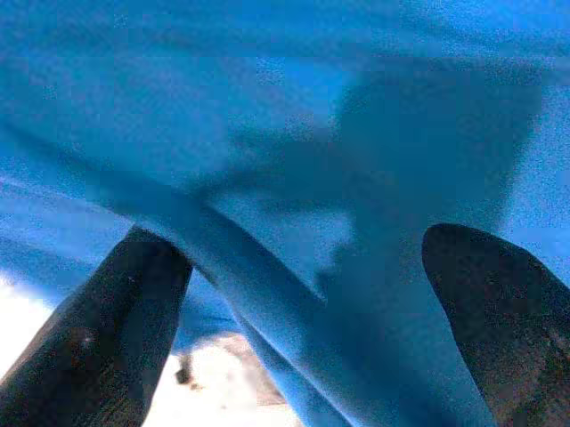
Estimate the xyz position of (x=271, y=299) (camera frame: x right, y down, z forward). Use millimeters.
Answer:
(-5, 23, 94)

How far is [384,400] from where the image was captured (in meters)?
0.10

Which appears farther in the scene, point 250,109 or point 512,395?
point 250,109

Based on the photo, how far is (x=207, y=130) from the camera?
0.10 meters

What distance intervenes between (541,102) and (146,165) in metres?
0.11

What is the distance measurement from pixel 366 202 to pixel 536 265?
0.05m

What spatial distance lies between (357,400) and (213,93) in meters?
0.09

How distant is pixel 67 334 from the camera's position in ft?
0.18

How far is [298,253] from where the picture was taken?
11.0 centimetres

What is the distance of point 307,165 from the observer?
0.10 meters

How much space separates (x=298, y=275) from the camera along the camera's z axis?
10.9cm

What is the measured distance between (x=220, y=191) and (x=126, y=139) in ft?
0.09

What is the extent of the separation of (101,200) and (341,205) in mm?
65

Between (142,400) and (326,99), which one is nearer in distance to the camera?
(142,400)

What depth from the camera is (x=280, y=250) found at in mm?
108

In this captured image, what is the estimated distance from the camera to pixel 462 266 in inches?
3.14

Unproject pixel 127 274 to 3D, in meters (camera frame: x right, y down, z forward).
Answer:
(-0.029, 0.011, 0.066)

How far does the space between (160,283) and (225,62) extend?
60mm

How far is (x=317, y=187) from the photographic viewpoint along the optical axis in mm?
108

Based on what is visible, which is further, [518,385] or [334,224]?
[334,224]

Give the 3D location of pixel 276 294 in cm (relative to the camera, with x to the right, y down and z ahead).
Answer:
(-0.3, 2.2, 9.6)
